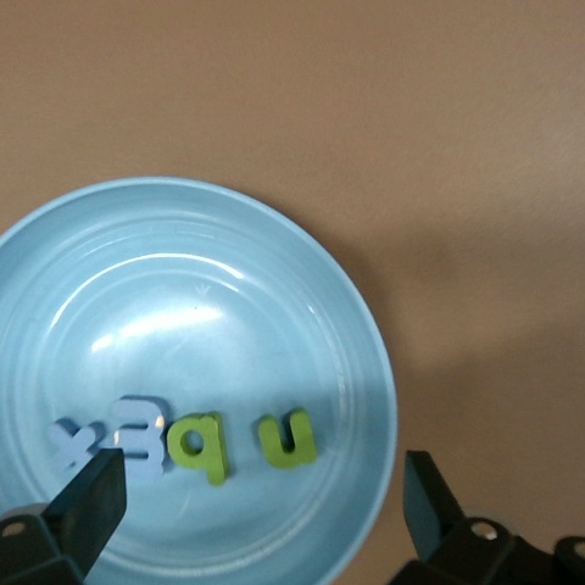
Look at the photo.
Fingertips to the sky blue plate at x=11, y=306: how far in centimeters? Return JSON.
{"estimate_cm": 14.1}
